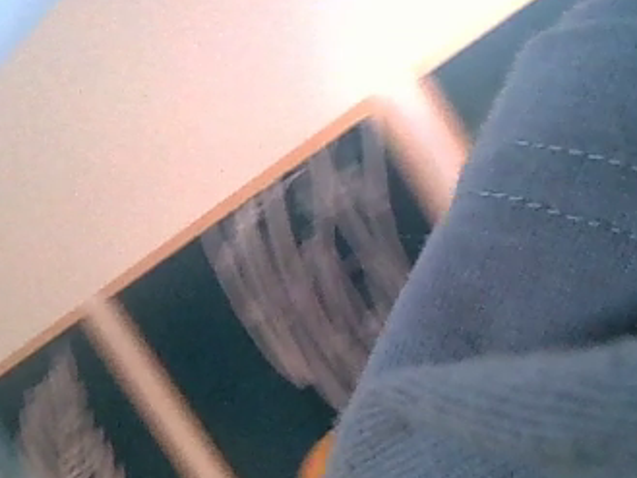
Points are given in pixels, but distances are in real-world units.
Give me the direct distance from the spot at [90, 341] to the spot at [8, 285].
Answer: ~0.102 metres.
Estimate the camera's range to the spot at [138, 142].
Answer: ~0.615 metres.
i need the depth for the spot at [8, 285]
Answer: ~0.738 metres.
How far does the camera sit from the spot at [90, 341]?
Answer: ~0.709 metres.
If I'm looking through this camera, how far away is the spot at [492, 39]?
Answer: ~0.464 metres.
How far is the spot at [574, 132] from me, looking through this camera?
Answer: ~0.071 metres.
Is the spot at [605, 393] more distant from the camera than 0.03 metres? Reply YES or NO.
Answer: YES.
